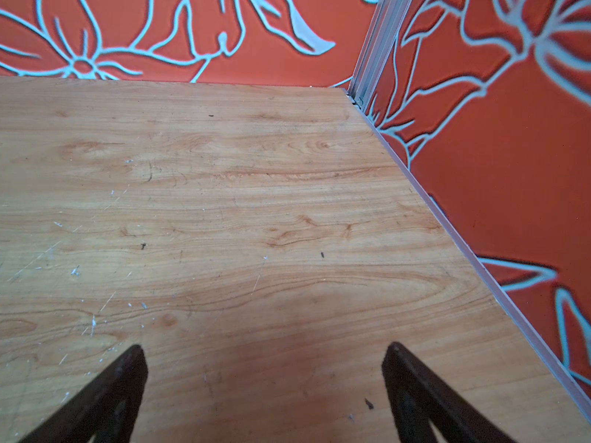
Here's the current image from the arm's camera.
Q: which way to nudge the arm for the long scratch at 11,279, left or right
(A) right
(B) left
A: B
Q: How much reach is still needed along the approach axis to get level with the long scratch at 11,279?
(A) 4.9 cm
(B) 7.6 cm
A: B
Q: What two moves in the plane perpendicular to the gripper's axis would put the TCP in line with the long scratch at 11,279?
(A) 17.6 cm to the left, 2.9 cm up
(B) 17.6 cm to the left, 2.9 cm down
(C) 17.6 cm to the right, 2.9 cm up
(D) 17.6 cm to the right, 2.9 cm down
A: B
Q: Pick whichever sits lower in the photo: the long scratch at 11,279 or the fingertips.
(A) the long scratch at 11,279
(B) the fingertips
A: B
